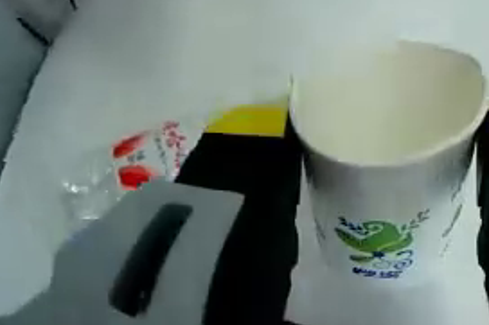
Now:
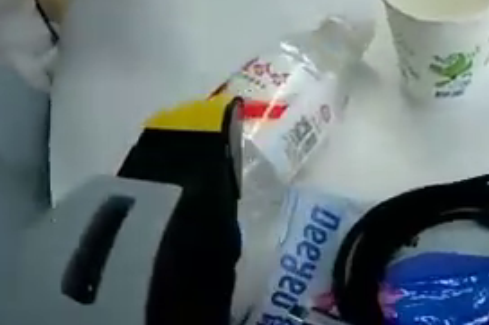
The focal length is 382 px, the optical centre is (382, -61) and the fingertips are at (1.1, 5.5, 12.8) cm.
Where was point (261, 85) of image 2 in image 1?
[163, 159]
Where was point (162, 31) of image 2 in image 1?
[161, 31]
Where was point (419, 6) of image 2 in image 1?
[332, 133]
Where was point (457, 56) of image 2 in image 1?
[379, 226]
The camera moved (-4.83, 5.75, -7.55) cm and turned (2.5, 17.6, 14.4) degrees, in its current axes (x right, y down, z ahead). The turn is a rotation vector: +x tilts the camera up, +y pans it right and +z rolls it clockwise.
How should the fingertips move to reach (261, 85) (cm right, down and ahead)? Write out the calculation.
In image 1: (163, 159)
Lens distortion: too large to triangulate
Depth by eye ≈ 16.7 cm
Right of the camera ≈ -5.8 cm
Down from the camera ≈ 7.0 cm
Offset = (right, down, depth) − fingertips = (-5.8, 7.0, 16.7) − (1.1, 5.5, 12.8) = (-6.9, 1.5, 3.9) cm
Between the fingers? no
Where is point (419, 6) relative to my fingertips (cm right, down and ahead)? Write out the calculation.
In image 1: (332, 133)
Lens distortion: too large to triangulate
Depth by eye ≈ 17.9 cm
Right of the camera = (x − centre x) × depth / focal length = (419 − 382) × 17.9 / 382 = 1.7 cm
Down from the camera = (y − centre y) × depth / focal length = (6 − (-61)) × 17.9 / 382 = 3.1 cm
Offset = (right, down, depth) − fingertips = (1.7, 3.1, 17.9) − (1.1, 5.5, 12.8) = (0.6, -2.4, 5.1) cm
Between the fingers? no
